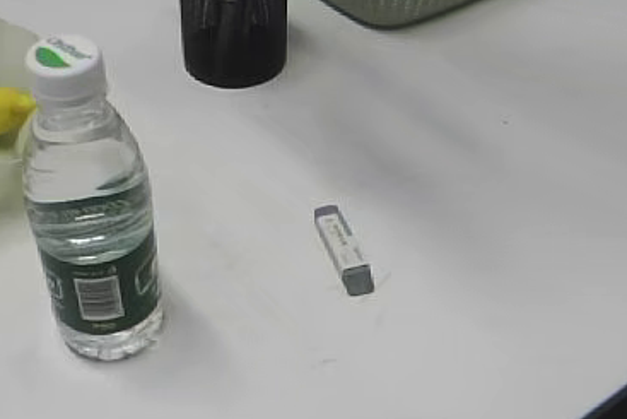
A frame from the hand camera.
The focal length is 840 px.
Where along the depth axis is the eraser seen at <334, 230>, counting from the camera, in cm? 49.3
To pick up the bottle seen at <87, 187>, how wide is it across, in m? 0.056
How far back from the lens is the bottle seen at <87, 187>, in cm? 36.5
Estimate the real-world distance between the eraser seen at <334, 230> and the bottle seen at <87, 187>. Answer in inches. 7.1
